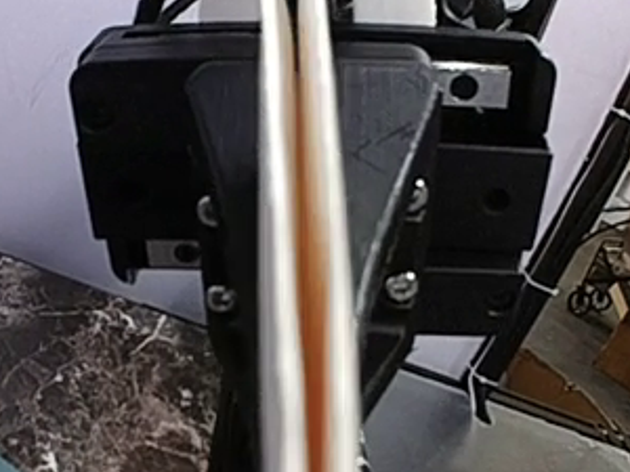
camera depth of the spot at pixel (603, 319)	155.5 inches
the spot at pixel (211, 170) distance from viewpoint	4.6 inches
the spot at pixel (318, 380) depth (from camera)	3.6 inches
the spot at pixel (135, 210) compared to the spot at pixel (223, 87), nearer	the spot at pixel (223, 87)
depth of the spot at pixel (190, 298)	29.3 inches
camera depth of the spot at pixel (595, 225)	28.4 inches
